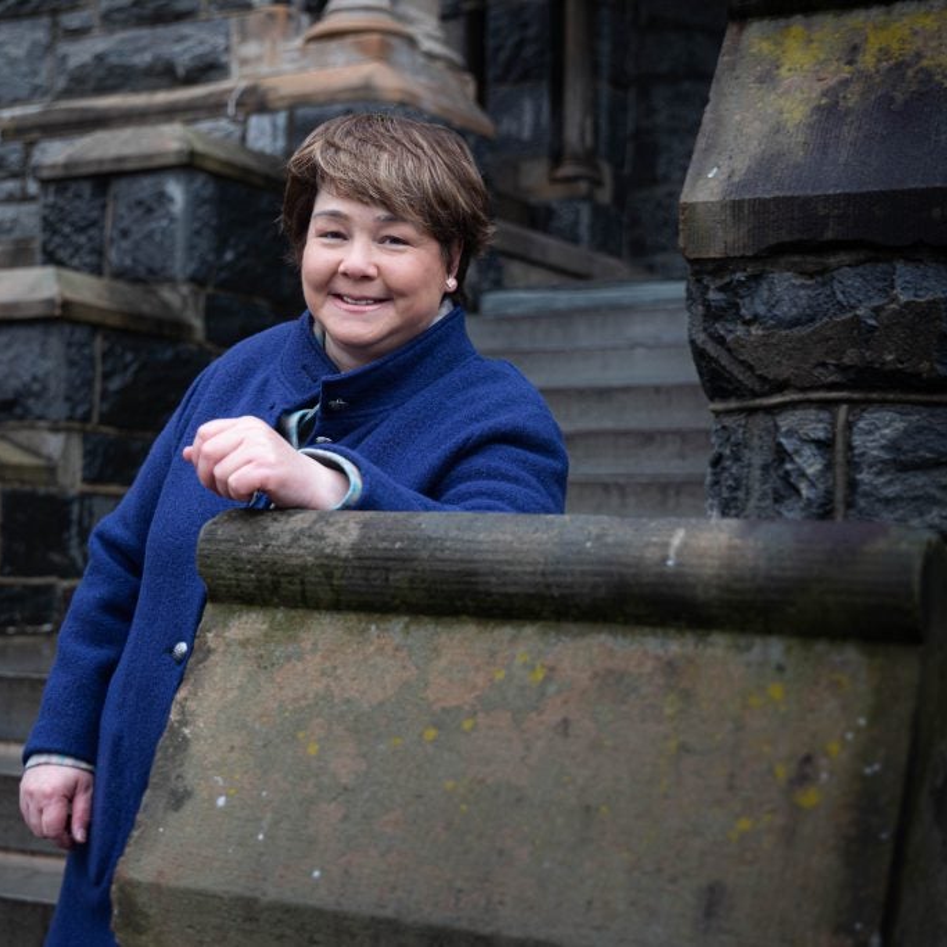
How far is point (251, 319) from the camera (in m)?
6.766
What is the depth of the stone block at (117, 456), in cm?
647.7
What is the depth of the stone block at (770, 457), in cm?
281.2
